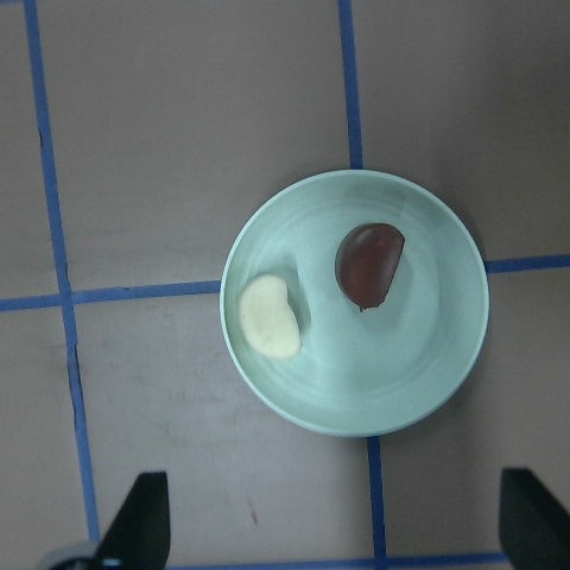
How far does the camera sit from the plate @ 371,371? 43.9 centimeters
Is the plate @ 371,371 positioned to the left or right of the gripper in this frame? Right
